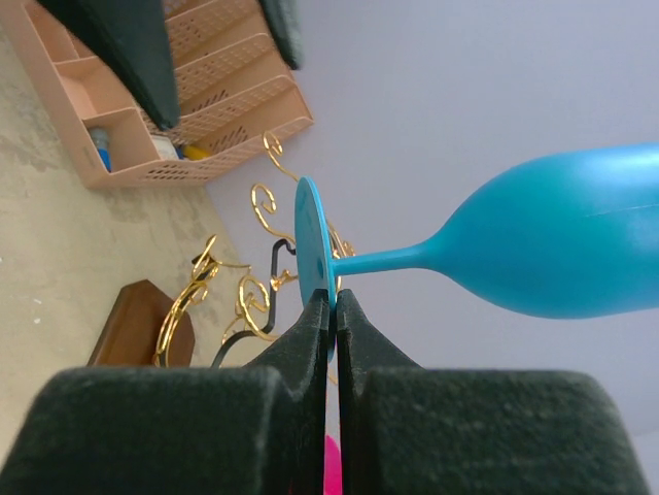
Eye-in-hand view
Q1. From the camera's point of view, how much farther is point (450, 73) than point (166, 85)?
A1. Around 564 mm.

Q2. If you measured from the camera, would point (18, 211) or point (624, 359) be closer?
A2. Point (18, 211).

Q3. Is the camera closer to point (26, 31) than to point (596, 256)? Yes or no?
A3. No.

Q4. how far apart point (166, 85) and point (624, 359)
A4. Around 891 mm.

Q5. what is distance of point (163, 24) to the camera
A5. Around 175 mm.

